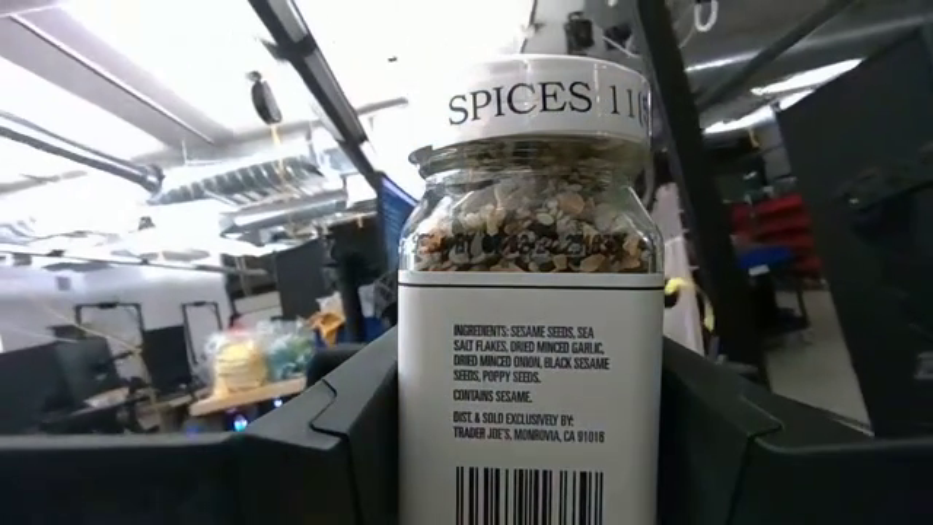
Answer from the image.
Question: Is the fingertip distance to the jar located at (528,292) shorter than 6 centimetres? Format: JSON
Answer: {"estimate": true}

